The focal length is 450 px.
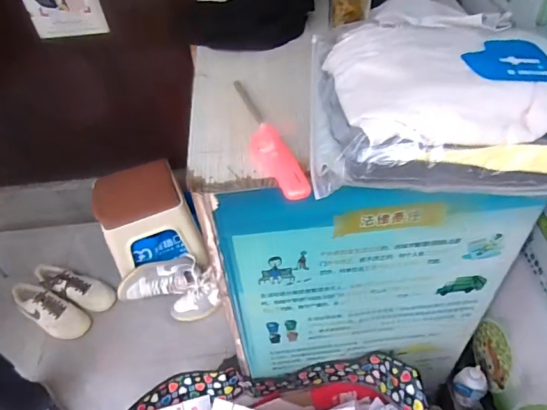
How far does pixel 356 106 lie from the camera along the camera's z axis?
0.48m

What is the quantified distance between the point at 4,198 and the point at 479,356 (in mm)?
1614

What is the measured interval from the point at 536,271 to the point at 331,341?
403 millimetres

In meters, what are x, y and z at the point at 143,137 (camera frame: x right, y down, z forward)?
(-0.559, -0.292, 1.931)

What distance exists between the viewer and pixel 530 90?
0.46m

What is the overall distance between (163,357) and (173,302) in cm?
18.0

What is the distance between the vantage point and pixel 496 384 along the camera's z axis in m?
0.99

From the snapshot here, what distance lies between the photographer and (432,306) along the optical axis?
2.727 feet

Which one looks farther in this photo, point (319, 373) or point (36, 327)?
point (36, 327)

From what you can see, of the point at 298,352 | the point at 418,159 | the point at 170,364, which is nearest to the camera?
the point at 418,159

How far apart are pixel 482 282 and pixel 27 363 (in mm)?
1321

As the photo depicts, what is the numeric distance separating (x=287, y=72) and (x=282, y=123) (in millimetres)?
126

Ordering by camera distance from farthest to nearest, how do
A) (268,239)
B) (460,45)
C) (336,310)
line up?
(336,310)
(268,239)
(460,45)

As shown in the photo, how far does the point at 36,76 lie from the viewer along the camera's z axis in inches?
63.90

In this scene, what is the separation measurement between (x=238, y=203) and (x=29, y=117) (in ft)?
4.71

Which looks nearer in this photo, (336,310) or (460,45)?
(460,45)

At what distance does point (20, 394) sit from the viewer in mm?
1193

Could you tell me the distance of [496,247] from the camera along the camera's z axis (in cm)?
70.0

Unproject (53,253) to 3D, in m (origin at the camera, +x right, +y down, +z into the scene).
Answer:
(-0.809, 0.179, 1.676)

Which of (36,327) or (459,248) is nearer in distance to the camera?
(459,248)

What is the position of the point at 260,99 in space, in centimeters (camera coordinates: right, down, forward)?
(-1.9, -15.4, 64.2)

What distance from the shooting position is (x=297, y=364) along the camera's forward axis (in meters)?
0.97

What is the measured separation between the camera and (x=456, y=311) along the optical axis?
2.779 ft
